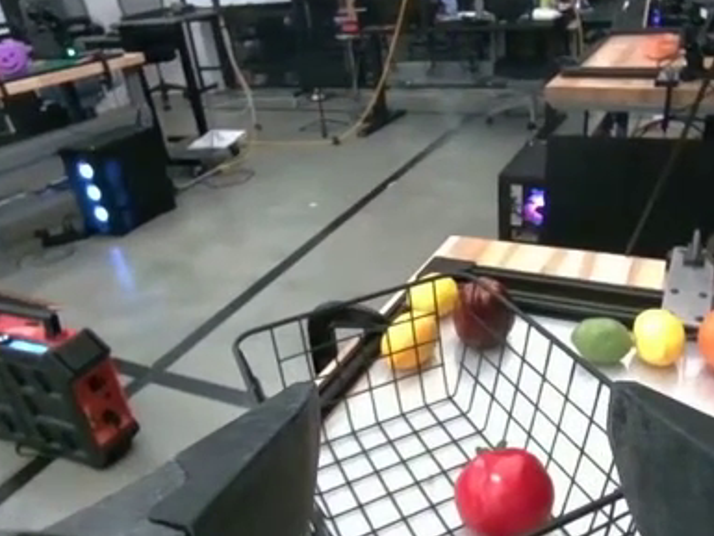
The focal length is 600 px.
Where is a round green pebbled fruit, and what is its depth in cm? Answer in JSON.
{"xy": [601, 338], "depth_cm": 60.8}
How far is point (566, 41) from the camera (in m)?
4.520
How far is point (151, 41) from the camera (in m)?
3.658
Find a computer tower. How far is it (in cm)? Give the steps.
Location: (115, 164)
Edges: (106, 132), (137, 225)
Span in pixels = sqrt((137 - 106)^2 + (225 - 132)^2) = 98 px
Real span: about 52.2 cm
Depth = focal length * real span / span in pixels = 600 * 52.2 / 98 = 319.6 cm
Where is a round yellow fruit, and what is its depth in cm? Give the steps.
Location: (659, 332)
Edges: (659, 310), (659, 366)
Span in pixels = 366 - 310 = 56 px
Real span: about 5.6 cm
Depth = focal length * real span / span in pixels = 600 * 5.6 / 56 = 60.0 cm
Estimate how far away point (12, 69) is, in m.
3.060
